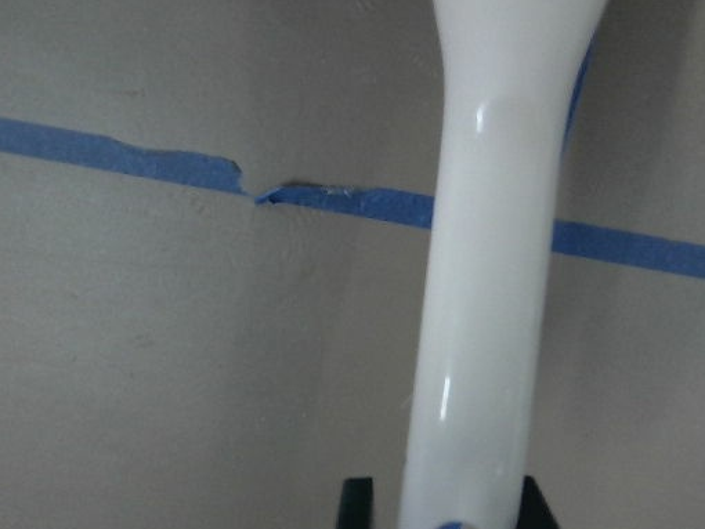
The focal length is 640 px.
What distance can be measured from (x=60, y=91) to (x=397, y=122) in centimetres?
9.5

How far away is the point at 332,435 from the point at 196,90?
0.116 meters

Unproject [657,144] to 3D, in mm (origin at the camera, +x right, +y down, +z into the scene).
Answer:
(82, -32, 169)

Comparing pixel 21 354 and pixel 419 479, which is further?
pixel 21 354

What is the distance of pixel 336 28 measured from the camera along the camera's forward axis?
0.170 meters

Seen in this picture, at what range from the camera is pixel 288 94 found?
178mm

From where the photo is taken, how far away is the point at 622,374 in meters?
0.194

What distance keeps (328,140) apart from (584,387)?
0.109 metres

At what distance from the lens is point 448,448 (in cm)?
13.1

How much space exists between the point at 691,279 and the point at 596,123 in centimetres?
5.5

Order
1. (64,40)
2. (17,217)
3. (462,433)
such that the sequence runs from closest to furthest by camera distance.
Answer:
(462,433)
(64,40)
(17,217)

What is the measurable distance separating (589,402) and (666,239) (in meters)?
0.057

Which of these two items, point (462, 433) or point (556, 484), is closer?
point (462, 433)

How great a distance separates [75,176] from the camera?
0.635 ft

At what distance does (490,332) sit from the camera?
0.422 ft

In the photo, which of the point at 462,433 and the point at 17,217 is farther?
the point at 17,217

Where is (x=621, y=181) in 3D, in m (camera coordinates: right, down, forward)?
(0.074, -0.023, 0.174)

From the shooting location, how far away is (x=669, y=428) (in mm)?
199

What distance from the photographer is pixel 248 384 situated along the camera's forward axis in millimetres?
212

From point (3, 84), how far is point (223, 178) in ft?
0.215

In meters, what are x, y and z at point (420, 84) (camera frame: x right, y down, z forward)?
(0.018, -0.048, 0.172)

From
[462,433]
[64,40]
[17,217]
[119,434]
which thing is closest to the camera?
[462,433]

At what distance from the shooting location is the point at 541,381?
198 mm
